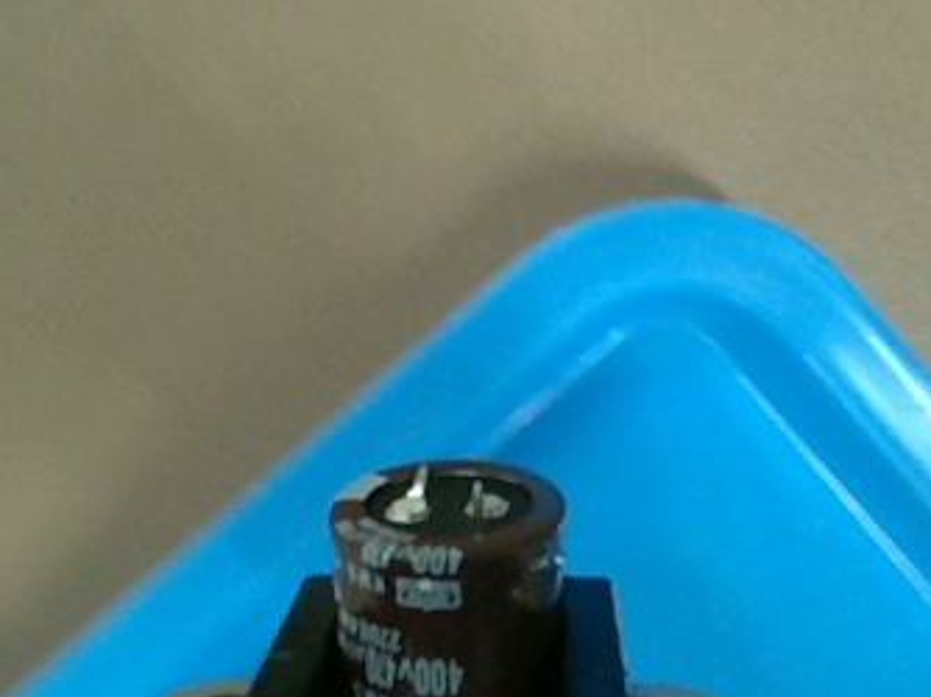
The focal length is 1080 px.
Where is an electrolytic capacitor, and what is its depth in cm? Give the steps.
Location: (439, 664)
Edges: (343, 673), (563, 670)
Size in pixels = √((563 − 343)² + (673 − 670)²) = 220 px
Actual size ≈ 2.7 cm
Distance from the camera = focal length × actual size ÷ size in pixels = 1080 × 2.7 ÷ 220 = 13.3 cm
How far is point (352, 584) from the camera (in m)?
0.127
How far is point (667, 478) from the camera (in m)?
0.207
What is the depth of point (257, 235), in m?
0.213
